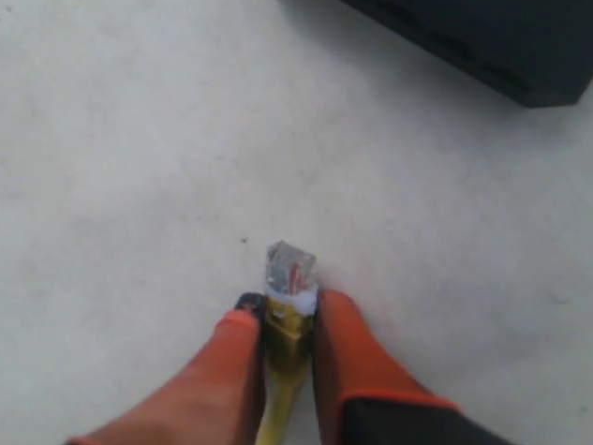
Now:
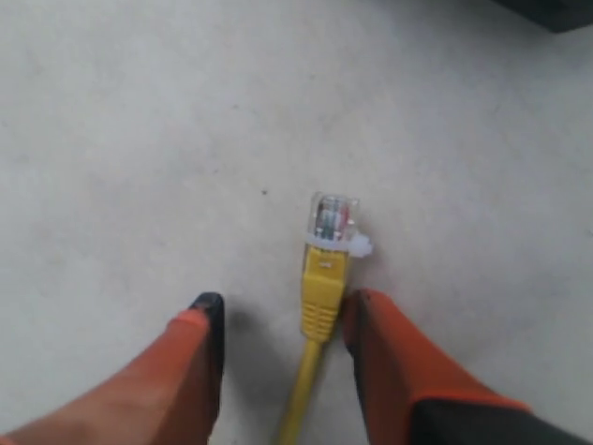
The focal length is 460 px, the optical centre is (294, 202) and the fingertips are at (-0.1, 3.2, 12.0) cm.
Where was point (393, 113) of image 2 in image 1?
[369, 173]
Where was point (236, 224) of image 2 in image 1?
[214, 268]
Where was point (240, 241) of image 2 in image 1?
[217, 284]
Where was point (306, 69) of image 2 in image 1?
[288, 127]
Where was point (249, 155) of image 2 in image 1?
[230, 203]
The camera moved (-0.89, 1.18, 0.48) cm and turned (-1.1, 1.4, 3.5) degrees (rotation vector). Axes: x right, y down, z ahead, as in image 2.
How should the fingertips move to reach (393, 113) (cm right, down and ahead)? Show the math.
In image 1: (369, 173)
Lens distortion: small
Without the rotation = (369, 173) rotated by (1.1, -1.4, -3.5) degrees = (355, 160)
Parallax in y = 160 - 113 = 47 px
Pixels from centre = 160 - 202 = -42 px
Depth = (focal length × move down - pixels from centre × move ahead) / parallax = (460 × 1.18 - (-42) × 0.48) / 47 = (542.8 - (-20.16)) / 47 = 562.96 / 47 = 12.0 cm
Right of the camera = (x - centre x) × depth / focal length = (393 - 294) × 12.0 / 460 = 2.6 cm
Down from the camera = (y - centre y) × depth / focal length = (113 - 202) × 12.0 / 460 = -2.3 cm
From the fingertips = (right, down, depth) - fingertips = (2.6, -2.3, 12.0) - (-0.1, 3.2, 12.0) = (2.7, -5.5, 0.0) cm
Between the fingers? no
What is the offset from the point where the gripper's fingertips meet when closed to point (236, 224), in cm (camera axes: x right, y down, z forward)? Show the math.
In image 1: (214, 268)
Lens distortion: small
Without the rotation = (214, 268) rotated by (1.1, -1.4, -3.5) degrees = (207, 264)
Parallax in y = 264 - 224 = 40 px
Pixels from centre = 264 - 202 = 62 px
Depth = (focal length × move down - pixels from centre × move ahead) / parallax = (460 × 1.18 - 62 × 0.48) / 40 = (542.8 - 29.76) / 40 = 513.04 / 40 = 12.8 cm
Right of the camera = (x - centre x) × depth / focal length = (236 - 294) × 12.8 / 460 = -1.6 cm
Down from the camera = (y - centre y) × depth / focal length = (224 - 202) × 12.8 / 460 = 0.6 cm
From the fingertips = (right, down, depth) - fingertips = (-1.6, 0.6, 12.8) - (-0.1, 3.2, 12.0) = (-1.5, -2.6, 0.8) cm
Between the fingers? no
